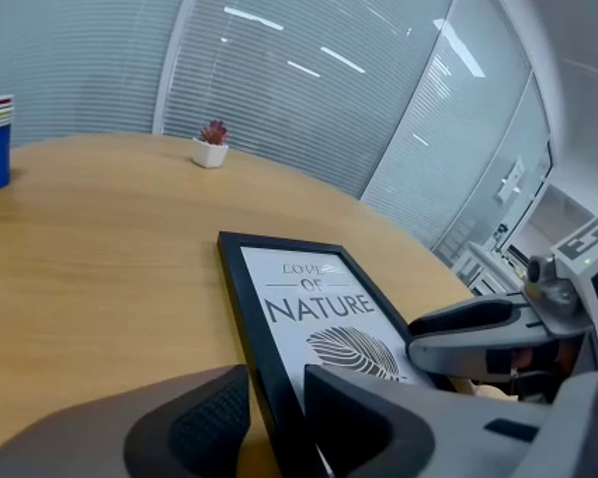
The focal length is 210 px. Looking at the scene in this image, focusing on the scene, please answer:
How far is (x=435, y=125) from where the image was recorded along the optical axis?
1.14 m

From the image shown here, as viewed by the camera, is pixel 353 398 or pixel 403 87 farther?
pixel 403 87

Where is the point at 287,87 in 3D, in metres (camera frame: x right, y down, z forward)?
(-0.038, -0.647, 0.816)

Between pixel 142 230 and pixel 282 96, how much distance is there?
908mm

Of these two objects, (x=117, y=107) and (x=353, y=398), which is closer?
(x=353, y=398)

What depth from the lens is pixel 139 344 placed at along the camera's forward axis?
3.32 inches

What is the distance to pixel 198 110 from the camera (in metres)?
0.75

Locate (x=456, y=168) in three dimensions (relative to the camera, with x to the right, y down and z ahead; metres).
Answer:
(1.178, -0.544, 1.397)

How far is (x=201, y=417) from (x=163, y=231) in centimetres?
16.3

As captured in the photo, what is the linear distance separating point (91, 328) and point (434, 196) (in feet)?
6.05

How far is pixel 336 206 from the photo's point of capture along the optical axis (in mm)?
481

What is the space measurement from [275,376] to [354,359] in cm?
5.8

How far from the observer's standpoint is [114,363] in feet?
0.23

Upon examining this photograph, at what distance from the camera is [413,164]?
125.4 centimetres

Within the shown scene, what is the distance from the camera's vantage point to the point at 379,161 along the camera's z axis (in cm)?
117.3

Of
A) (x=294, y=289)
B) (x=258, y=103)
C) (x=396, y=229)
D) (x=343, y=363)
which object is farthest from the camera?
(x=258, y=103)

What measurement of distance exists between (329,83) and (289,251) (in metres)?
0.99

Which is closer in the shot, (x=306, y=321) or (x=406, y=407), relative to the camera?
(x=406, y=407)

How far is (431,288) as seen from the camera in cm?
31.4

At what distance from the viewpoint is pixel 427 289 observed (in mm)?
301

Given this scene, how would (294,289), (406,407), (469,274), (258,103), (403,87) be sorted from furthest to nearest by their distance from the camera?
(469,274) > (403,87) > (258,103) > (294,289) > (406,407)

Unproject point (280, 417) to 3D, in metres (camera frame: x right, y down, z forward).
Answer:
(-0.008, 0.088, 0.083)

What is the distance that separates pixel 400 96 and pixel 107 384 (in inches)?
54.45
